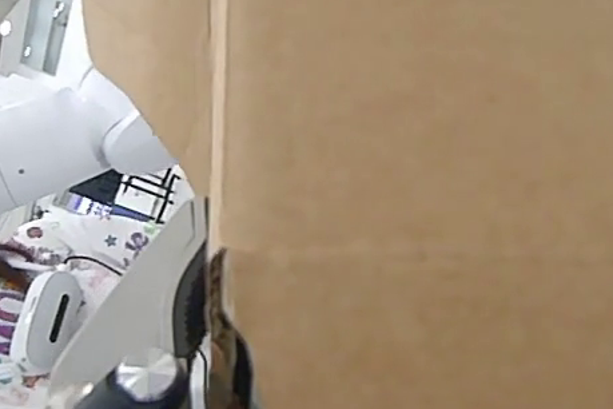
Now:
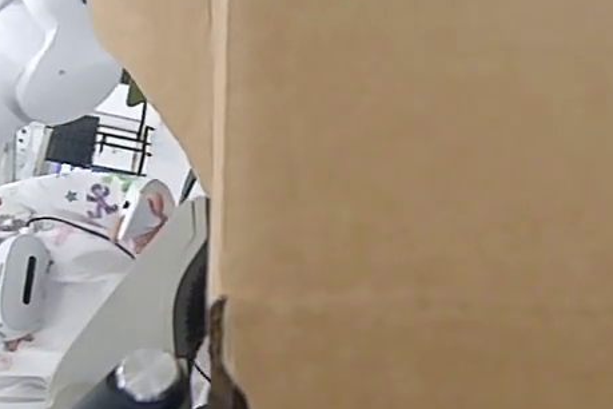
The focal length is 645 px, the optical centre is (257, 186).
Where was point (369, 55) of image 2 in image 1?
moved
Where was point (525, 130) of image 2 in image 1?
moved
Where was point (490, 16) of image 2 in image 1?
moved
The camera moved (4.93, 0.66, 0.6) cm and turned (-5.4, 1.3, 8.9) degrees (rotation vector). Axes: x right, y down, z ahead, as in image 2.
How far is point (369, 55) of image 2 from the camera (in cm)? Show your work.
In image 1: it moved, so can't triangulate
Depth ≈ 10.1 cm
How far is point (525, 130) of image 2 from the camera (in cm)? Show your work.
In image 1: it moved, so can't triangulate
Depth ≈ 9.1 cm
